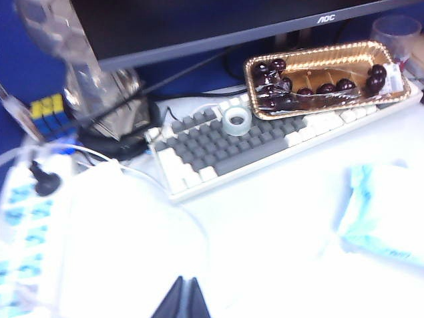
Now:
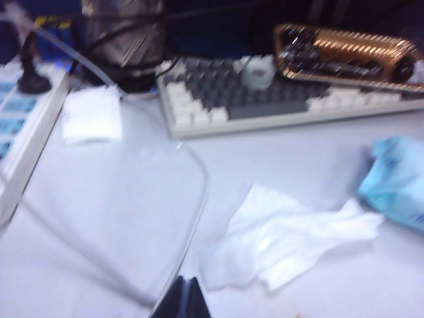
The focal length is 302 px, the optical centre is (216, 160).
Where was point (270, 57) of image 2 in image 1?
[246, 96]
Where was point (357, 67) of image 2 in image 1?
[328, 93]
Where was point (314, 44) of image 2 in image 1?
[285, 70]
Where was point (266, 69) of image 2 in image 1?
[243, 115]
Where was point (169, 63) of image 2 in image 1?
[156, 130]
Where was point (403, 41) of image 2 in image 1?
[372, 44]
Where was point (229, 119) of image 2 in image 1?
[218, 176]
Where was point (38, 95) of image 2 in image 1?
[52, 193]
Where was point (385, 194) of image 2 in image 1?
[360, 236]
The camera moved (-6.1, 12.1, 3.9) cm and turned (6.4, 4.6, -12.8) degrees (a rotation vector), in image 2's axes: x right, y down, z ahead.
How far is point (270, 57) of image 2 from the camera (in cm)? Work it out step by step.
Match in image 1: (246, 96)
Lens distortion: small
With the camera's turn undone = (246, 96) rotated by (-6.4, -4.6, 12.8) degrees = (231, 136)
Parallax in y = 136 - 57 = 79 px
Pixels from centre = 136 - 160 = -24 px
Depth = (focal length * move down - pixels from centre * move ahead) / parallax = (302 * 12.1 - (-24) * 3.9) / 79 = (3654.2 - (-93.6)) / 79 = 3747.8 / 79 = 47.4 cm
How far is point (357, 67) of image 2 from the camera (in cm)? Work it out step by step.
Match in image 1: (328, 93)
Lens distortion: small
With the camera's turn undone = (328, 93) rotated by (-6.4, -4.6, 12.8) degrees = (308, 151)
Parallax in y = 151 - 67 = 84 px
Pixels from centre = 151 - 160 = -9 px
Depth = (focal length * move down - pixels from centre * move ahead) / parallax = (302 * 12.1 - (-9) * 3.9) / 84 = (3654.2 - (-35.1)) / 84 = 3689.3 / 84 = 43.9 cm
